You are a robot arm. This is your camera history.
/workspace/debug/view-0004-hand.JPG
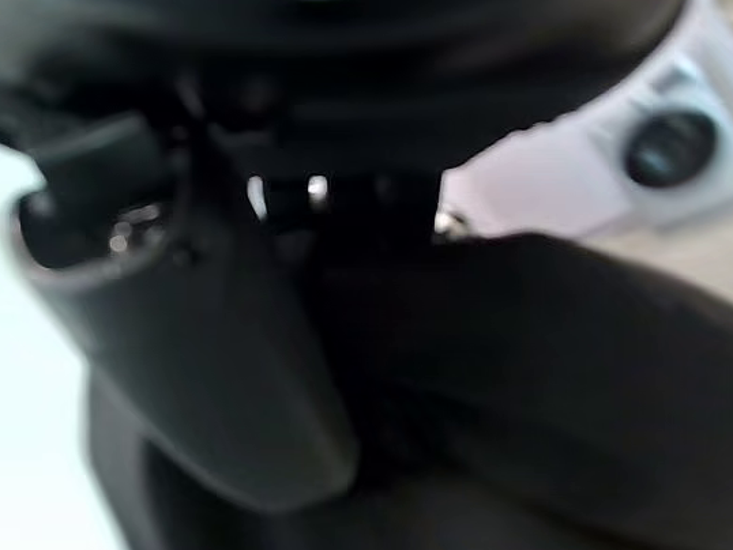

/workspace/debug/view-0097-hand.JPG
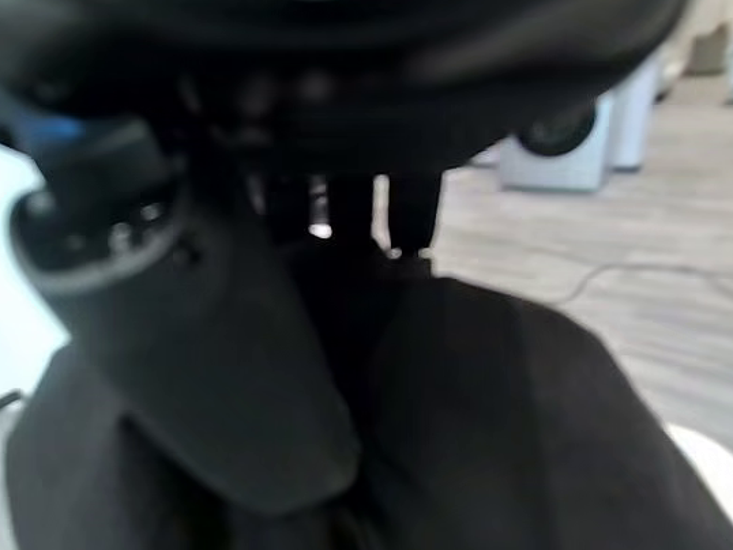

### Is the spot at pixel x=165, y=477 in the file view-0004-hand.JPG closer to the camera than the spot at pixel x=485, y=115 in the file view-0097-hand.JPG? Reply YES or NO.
NO

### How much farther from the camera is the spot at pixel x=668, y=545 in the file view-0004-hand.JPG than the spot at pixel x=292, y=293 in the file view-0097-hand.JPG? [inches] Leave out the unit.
1.0

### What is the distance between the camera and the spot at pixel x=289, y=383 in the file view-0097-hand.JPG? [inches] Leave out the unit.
2.7

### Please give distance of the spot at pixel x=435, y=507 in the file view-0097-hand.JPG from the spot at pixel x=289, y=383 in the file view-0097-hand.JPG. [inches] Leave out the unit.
1.5

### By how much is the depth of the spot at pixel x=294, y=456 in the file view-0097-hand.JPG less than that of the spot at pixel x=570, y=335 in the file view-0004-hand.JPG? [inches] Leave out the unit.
0.8

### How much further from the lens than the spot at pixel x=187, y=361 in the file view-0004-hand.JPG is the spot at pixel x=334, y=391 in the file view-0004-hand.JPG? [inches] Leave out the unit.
0.8

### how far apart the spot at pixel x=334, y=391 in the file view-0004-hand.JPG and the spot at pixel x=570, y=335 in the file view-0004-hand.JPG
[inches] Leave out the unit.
2.2

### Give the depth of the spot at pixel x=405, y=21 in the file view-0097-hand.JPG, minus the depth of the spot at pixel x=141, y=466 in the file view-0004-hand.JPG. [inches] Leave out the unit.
-1.5

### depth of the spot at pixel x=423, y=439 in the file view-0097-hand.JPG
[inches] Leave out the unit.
3.3

